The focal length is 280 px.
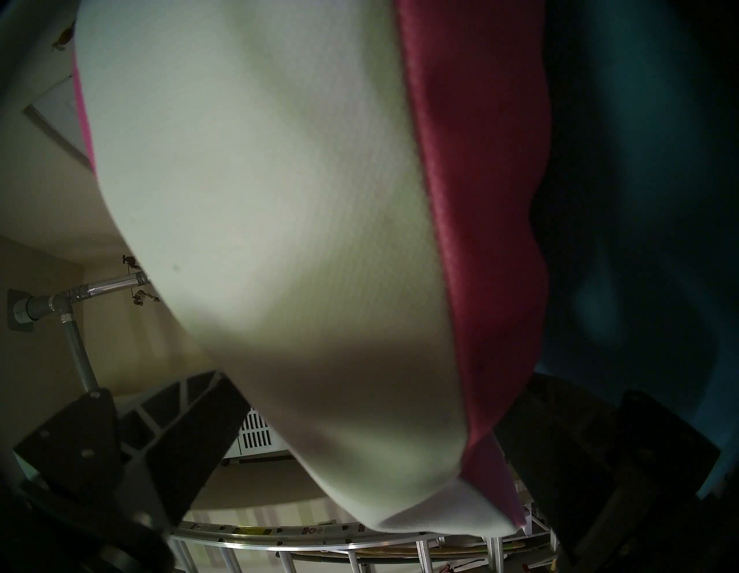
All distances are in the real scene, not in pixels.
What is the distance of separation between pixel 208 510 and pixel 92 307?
197.6 cm

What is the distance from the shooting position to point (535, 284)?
0.061 meters

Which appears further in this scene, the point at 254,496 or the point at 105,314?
the point at 105,314

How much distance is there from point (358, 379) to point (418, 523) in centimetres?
6.2

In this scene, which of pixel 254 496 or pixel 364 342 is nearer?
pixel 364 342

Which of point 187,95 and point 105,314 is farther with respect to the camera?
point 105,314

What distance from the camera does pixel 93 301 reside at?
6.670ft

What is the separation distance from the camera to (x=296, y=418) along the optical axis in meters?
0.063

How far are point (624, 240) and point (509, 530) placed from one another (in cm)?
10.0

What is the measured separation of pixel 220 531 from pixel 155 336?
1.603 meters

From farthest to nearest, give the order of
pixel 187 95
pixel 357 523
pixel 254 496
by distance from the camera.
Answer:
pixel 254 496
pixel 357 523
pixel 187 95

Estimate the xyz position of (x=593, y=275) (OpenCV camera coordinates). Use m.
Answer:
(0.070, -0.003, 0.079)

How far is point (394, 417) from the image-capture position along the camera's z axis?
5.7cm

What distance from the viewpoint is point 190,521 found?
1.230 metres

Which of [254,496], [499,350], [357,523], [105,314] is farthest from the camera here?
[105,314]

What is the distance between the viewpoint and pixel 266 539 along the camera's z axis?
104.5 cm

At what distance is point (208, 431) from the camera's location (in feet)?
0.239

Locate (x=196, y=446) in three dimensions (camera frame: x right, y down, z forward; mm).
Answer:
(-46, 44, 68)

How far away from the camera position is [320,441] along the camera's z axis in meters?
0.064

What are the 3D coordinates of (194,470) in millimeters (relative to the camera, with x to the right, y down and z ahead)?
(-47, 50, 66)

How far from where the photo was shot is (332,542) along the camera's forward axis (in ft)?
3.282

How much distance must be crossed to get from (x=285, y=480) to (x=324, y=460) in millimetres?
1937

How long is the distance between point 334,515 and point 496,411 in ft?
5.622
